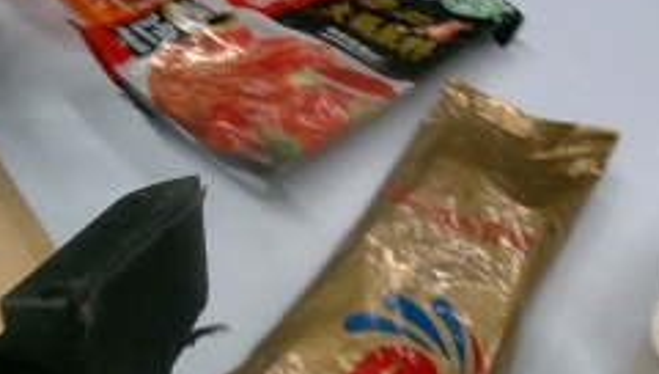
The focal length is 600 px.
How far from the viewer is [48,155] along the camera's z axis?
30.9 centimetres

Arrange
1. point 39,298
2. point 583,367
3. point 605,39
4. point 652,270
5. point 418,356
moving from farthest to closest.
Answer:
point 605,39 → point 652,270 → point 583,367 → point 418,356 → point 39,298

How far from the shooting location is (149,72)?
30.3cm

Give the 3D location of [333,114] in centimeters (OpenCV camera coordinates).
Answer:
(0.3, -3.5, 28.4)

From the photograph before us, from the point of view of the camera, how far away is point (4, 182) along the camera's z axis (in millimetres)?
303

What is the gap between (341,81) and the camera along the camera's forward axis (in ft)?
0.981

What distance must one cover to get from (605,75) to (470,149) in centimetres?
13.1

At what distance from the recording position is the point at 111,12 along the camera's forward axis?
0.353 metres

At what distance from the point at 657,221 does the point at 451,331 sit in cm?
13.5

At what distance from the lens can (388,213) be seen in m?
0.253

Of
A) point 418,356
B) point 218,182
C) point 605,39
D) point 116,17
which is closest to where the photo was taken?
point 418,356

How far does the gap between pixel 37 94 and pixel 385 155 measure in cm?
19.3

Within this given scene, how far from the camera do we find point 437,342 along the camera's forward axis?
0.210 m

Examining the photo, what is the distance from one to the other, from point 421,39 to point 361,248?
0.140 m

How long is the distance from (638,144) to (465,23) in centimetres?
11.8

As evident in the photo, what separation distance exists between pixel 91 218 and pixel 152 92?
6.5 centimetres

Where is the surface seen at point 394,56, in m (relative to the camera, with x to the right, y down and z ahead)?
(0.035, -0.071, 0.321)

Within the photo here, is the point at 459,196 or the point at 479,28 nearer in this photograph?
the point at 459,196

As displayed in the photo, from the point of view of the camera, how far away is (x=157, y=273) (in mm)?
76

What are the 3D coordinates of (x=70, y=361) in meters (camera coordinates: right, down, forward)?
(-0.027, 0.018, 0.064)

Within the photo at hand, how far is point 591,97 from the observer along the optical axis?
1.092 feet

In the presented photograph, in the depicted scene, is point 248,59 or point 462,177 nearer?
point 462,177
